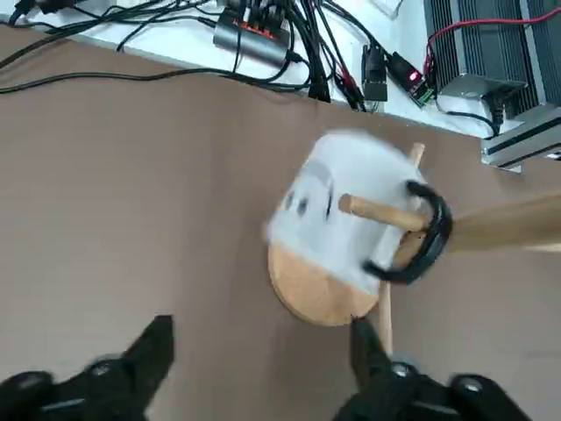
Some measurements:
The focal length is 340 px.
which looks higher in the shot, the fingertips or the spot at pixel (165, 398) The fingertips.
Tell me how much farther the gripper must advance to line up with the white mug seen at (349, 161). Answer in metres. 0.061 m.
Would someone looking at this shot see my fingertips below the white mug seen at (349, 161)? Yes.
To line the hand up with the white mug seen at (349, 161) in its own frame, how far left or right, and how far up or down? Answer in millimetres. Right: 48 mm, then up: 76 mm.
